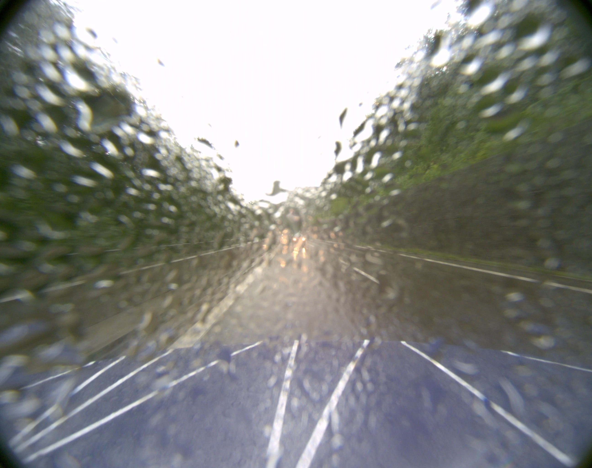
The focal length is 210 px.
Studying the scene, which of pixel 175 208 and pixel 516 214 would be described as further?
pixel 175 208

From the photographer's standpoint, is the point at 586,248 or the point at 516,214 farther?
the point at 516,214

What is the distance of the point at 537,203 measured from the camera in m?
7.38

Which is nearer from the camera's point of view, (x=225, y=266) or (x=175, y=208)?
(x=225, y=266)

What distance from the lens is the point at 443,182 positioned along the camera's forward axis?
43.1 feet

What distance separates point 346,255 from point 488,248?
7.13 metres

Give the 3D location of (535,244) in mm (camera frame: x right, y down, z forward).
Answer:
(8050, 289, 7014)

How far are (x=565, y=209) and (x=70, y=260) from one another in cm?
1645

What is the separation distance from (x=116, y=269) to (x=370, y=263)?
11601mm

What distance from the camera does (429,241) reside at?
12.5m

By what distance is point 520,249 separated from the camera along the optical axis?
24.6 feet

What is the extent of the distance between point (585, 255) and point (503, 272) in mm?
1802

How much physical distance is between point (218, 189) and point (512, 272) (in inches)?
1498

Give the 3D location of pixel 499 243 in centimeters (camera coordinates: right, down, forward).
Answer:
(812, 29, 835)

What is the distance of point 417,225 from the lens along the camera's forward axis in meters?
14.4

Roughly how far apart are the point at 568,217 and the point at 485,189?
3.78m

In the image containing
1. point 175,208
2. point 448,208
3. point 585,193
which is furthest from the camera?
point 175,208

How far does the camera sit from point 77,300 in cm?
298

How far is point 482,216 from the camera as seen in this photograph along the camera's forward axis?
30.8 ft

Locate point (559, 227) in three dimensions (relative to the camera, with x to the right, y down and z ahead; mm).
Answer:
(8287, -267, 6573)

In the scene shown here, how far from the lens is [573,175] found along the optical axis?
6612 mm

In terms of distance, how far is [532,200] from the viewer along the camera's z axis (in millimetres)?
7589

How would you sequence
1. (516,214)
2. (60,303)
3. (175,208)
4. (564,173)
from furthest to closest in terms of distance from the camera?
(175,208)
(516,214)
(564,173)
(60,303)
